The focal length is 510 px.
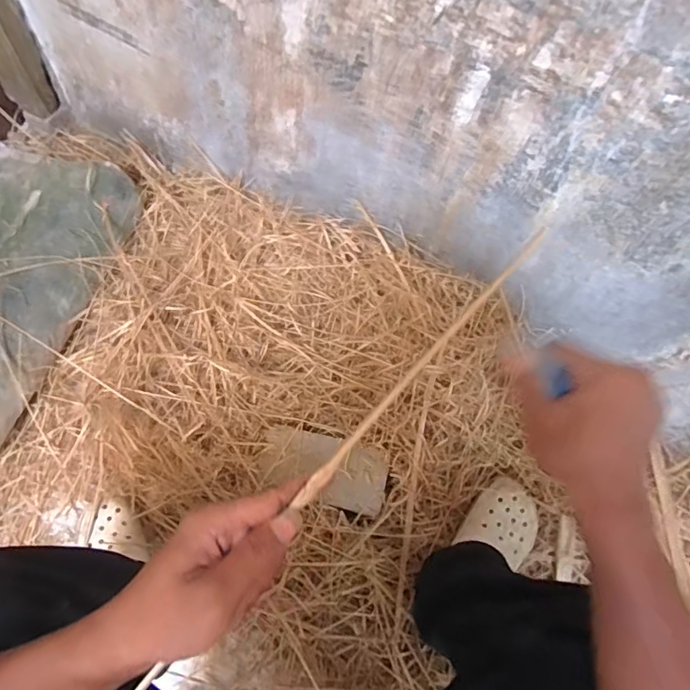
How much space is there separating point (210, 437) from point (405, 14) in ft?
2.059

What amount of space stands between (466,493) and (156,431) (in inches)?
20.43

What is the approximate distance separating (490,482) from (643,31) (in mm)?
610

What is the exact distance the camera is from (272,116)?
0.824 meters

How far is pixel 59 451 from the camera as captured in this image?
0.819 metres

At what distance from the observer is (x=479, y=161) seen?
2.305 feet

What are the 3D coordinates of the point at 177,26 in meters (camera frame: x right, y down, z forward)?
(-0.255, -0.471, 0.768)

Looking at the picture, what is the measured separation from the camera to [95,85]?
1.008m

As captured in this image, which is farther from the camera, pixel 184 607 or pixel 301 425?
pixel 301 425

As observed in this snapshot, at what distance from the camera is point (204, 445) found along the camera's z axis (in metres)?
0.805

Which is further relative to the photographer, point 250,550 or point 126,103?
point 126,103

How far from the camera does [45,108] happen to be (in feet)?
3.533

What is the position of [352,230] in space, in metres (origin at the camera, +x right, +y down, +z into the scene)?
(0.005, -0.193, 0.897)

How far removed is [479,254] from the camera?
857 millimetres

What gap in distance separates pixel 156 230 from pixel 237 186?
0.197m

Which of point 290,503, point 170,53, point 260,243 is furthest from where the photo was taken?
point 260,243

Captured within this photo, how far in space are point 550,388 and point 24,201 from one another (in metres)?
1.017

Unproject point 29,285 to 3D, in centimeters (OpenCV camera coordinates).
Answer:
(-54.5, -10.1, 83.1)

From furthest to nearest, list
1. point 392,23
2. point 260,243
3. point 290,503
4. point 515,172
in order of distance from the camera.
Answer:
point 260,243 → point 515,172 → point 392,23 → point 290,503

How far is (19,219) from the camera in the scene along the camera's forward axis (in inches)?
37.10

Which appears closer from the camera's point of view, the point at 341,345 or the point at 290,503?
the point at 290,503

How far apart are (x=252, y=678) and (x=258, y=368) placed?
1.616 ft

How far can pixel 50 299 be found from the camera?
85.0 centimetres
